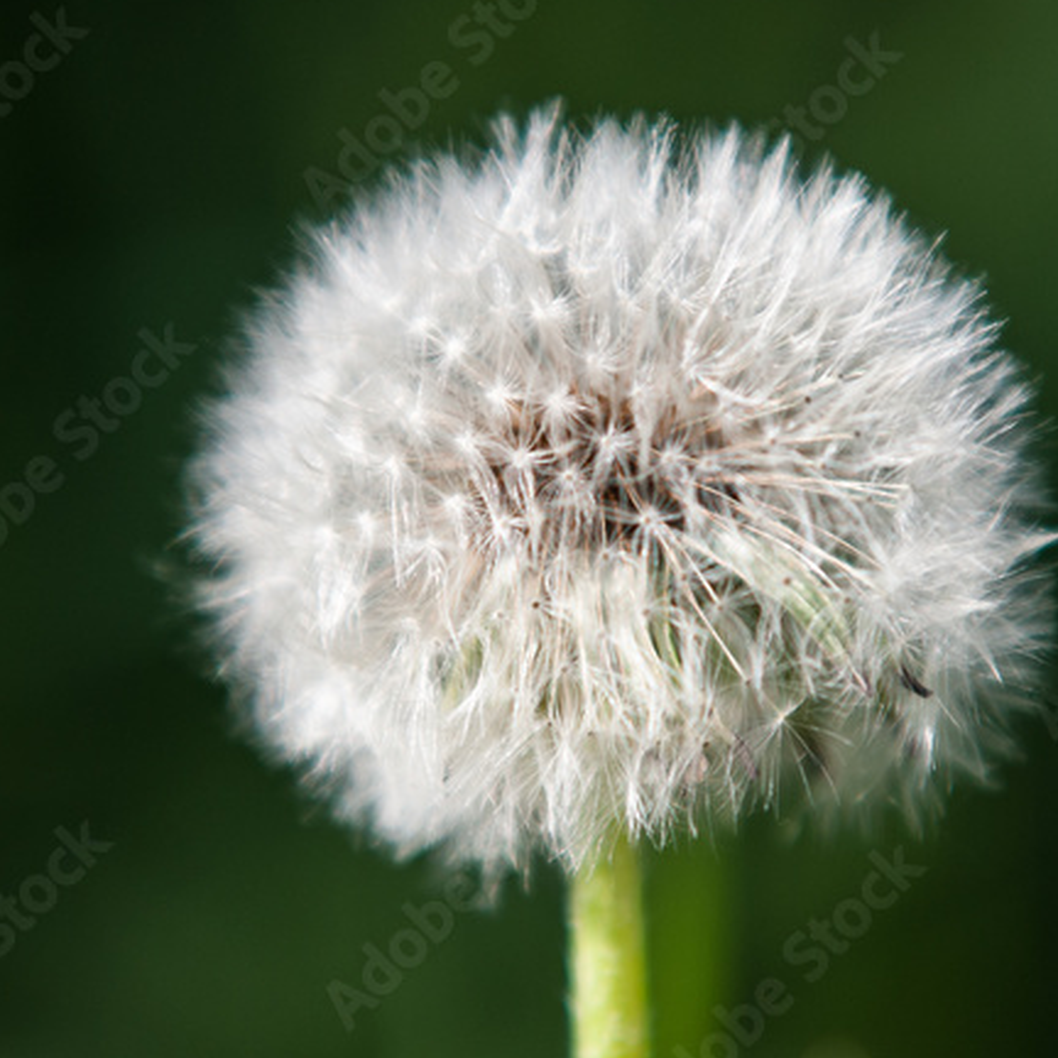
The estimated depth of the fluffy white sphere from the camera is 108 millimeters.
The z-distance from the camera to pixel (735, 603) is 105 millimeters.
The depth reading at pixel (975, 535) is 107 millimeters.
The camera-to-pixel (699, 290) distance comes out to 110 millimeters.
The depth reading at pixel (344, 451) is 110 millimeters.
